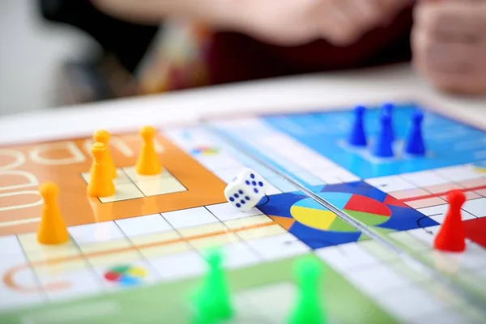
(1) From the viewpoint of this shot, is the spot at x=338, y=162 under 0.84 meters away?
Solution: yes
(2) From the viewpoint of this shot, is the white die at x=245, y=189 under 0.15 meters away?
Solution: no
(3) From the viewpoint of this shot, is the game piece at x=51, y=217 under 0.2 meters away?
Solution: no
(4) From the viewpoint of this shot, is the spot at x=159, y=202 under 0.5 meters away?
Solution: yes
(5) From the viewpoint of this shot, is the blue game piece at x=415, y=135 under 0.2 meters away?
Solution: no
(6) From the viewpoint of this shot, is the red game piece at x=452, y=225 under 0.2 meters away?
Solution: no
